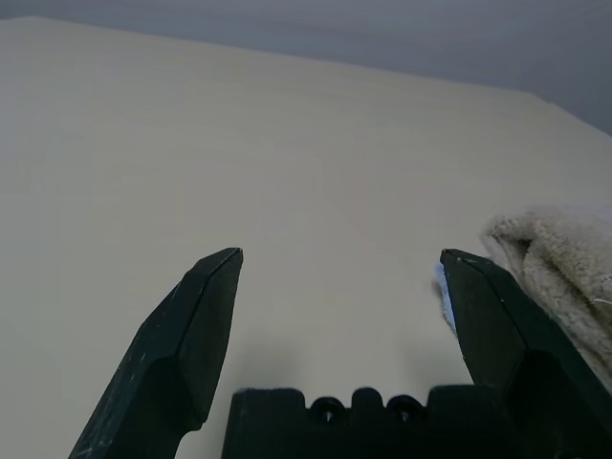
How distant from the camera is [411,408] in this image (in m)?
0.060

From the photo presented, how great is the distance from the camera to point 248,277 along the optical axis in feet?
0.668

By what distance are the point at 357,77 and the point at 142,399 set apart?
696 millimetres

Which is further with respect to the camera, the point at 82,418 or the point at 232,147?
the point at 232,147

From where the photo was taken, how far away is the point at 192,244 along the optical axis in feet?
0.730

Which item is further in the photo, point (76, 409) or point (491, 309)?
point (76, 409)

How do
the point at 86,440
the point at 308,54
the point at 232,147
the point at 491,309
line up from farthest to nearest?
the point at 308,54 → the point at 232,147 → the point at 491,309 → the point at 86,440

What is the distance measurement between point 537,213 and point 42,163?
32.7 cm

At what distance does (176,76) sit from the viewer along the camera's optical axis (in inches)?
21.60

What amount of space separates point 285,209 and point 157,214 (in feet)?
0.285

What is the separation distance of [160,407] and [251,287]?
4.82 inches

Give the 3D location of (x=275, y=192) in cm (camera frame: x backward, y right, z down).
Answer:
(-29.1, -2.0, -2.9)

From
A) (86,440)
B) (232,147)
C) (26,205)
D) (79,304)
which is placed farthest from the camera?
(232,147)

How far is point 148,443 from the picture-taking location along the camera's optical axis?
0.071m

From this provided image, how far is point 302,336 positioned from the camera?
174 mm

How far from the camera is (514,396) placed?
81 mm

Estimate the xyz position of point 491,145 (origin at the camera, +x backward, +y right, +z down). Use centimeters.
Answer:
(-45.5, 23.0, -10.3)

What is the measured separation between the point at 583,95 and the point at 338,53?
499 millimetres

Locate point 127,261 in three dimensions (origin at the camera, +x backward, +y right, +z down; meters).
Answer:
(-0.203, -0.095, 0.017)

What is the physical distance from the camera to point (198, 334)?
3.47 inches

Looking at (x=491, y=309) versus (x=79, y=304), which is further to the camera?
(x=79, y=304)

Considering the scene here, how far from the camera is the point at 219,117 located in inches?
16.80

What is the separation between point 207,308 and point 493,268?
0.253 ft
